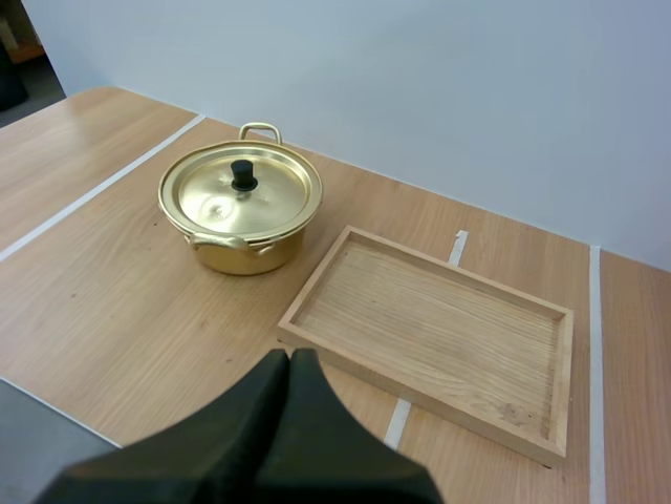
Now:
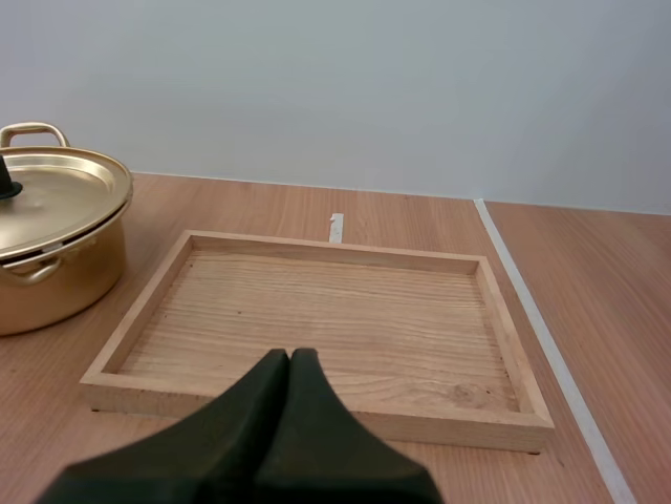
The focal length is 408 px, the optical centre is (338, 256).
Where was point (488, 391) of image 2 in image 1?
[530, 415]
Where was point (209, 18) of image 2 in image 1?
[404, 56]
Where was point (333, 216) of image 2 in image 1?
[459, 233]
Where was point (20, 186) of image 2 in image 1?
[256, 182]
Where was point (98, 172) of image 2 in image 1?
[301, 175]
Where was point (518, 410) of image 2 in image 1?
[546, 436]
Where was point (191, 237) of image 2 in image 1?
[350, 233]
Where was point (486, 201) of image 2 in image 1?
[603, 250]
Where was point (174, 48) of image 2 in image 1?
[370, 72]
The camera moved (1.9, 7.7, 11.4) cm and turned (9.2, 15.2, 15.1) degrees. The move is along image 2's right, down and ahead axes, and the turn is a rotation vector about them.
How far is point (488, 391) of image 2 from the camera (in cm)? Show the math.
In image 1: (530, 415)
Lens distortion: small
With the camera's turn undone = (530, 415) rotated by (-9.2, -15.2, -15.1) degrees = (460, 434)
Shift in y = 434 - 391 = 43 px
Pixels from centre = 434 - 256 = 178 px
Depth = (focal length × move down - pixels from centre × move ahead) / shift = (408 × 7.7 - 178 × 11.4) / 43 = (3141.6 - 2029.2) / 43 = 1112.4 / 43 = 25.9 cm
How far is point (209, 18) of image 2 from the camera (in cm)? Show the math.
In image 1: (404, 56)
Lens distortion: small
With the camera's turn undone = (404, 56) rotated by (-9.2, -15.2, -15.1) degrees = (252, 135)
Shift in y = 135 - 18 = 117 px
Pixels from centre = 135 - 256 = -121 px
Depth = (focal length × move down - pixels from centre × move ahead) / shift = (408 × 7.7 - (-121) × 11.4) / 117 = (3141.6 - (-1379.4)) / 117 = 4521 / 117 = 38.6 cm
